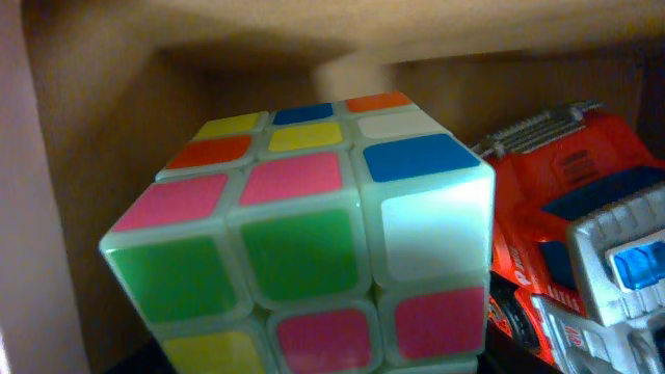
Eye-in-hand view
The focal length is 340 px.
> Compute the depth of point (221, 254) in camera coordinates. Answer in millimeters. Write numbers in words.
fifty millimetres
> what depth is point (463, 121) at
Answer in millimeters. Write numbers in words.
one hundred fifty-one millimetres
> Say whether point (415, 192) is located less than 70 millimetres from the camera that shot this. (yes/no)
yes
